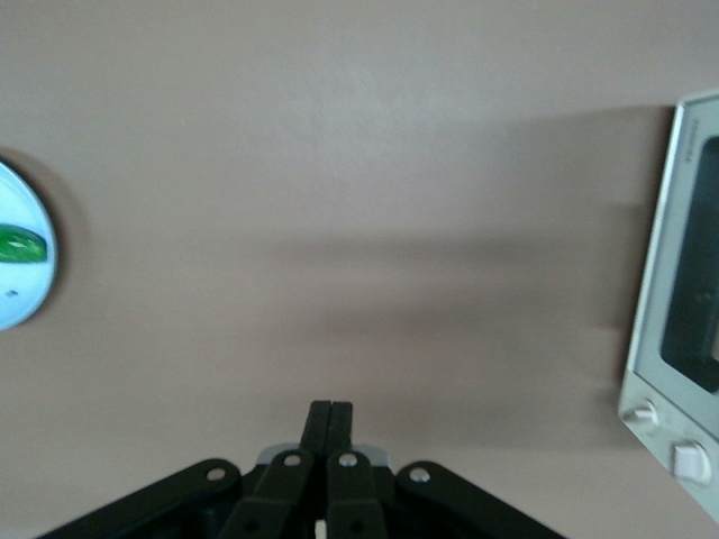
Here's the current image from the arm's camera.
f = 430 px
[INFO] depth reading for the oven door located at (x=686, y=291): 43.5 centimeters
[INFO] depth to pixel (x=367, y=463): 10.4 centimeters
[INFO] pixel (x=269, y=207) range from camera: 50.1 centimeters
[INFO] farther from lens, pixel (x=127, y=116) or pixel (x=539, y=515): Pixel (x=539, y=515)
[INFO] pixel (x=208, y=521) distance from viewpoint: 7.8 centimeters
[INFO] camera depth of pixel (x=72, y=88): 47.9 centimeters
